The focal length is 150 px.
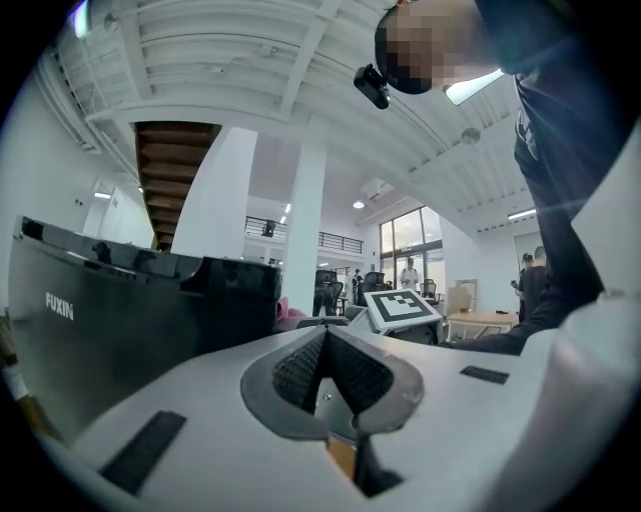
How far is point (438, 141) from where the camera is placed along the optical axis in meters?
1.37

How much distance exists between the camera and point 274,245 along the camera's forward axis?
6.74 meters

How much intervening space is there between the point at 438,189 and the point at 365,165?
5.370 ft

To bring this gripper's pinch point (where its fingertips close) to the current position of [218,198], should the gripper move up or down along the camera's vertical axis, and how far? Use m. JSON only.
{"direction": "up", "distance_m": 0.701}

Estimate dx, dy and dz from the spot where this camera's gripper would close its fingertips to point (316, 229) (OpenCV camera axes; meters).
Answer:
(-0.061, -0.224, 1.015)

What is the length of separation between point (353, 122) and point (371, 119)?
0.680ft

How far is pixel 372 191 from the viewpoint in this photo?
5948 mm

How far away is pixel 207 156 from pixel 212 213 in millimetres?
640

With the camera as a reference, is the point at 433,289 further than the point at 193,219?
Yes

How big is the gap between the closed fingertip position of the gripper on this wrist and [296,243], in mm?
960

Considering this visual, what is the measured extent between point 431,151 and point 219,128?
2.71 meters

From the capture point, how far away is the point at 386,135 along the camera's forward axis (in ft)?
4.91

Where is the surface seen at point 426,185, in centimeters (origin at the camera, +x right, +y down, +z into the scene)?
(169.5, -111.1, 211.4)

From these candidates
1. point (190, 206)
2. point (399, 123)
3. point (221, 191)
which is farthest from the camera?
point (221, 191)

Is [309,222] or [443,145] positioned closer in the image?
[309,222]

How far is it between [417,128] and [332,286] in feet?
7.71

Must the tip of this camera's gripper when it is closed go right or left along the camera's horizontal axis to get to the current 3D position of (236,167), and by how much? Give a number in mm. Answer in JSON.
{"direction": "left", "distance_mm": 1330}

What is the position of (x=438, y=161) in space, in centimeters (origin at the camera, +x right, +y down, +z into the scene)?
(156.8, -125.1, 159.8)

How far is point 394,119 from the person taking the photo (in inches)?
49.79

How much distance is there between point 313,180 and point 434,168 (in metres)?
1.79

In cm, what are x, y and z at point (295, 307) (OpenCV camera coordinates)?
(-18.8, 37.2, 96.7)

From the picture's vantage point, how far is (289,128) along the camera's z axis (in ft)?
4.20

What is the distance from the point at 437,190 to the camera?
2.30 meters

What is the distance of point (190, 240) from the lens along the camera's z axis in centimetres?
103.2

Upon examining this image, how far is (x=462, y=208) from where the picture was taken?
8.580ft

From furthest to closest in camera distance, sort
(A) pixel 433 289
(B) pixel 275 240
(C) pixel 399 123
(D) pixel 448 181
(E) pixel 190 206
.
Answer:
(B) pixel 275 240 > (A) pixel 433 289 > (D) pixel 448 181 > (C) pixel 399 123 > (E) pixel 190 206

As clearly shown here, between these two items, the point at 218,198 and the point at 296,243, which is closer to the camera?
the point at 296,243
